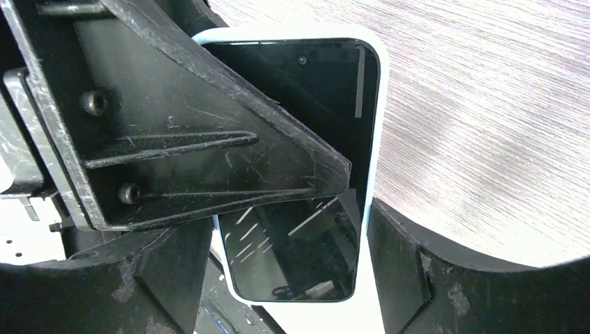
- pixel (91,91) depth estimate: 84 mm.
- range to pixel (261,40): 101 mm.
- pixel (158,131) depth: 94 mm.
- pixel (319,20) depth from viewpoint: 366 mm.
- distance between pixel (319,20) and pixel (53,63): 342 mm.
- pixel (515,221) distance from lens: 260 mm.
